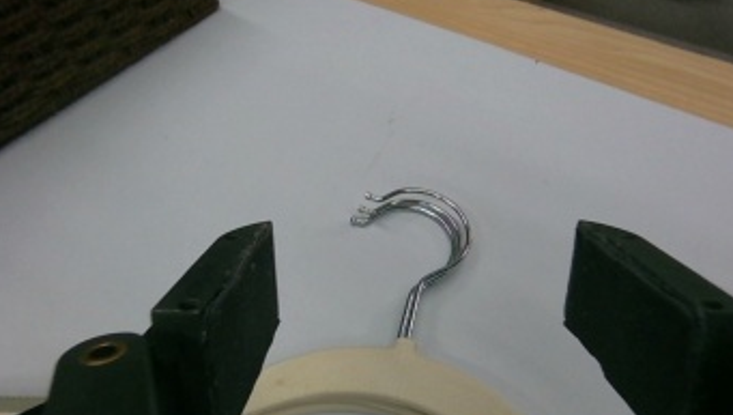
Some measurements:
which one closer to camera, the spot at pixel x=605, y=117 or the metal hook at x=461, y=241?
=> the metal hook at x=461, y=241
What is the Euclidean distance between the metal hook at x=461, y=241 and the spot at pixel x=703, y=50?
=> about 1416 millimetres
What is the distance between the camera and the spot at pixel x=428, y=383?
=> about 178 millimetres
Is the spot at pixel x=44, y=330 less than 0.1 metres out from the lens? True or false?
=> false
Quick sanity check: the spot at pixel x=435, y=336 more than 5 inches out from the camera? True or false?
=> true
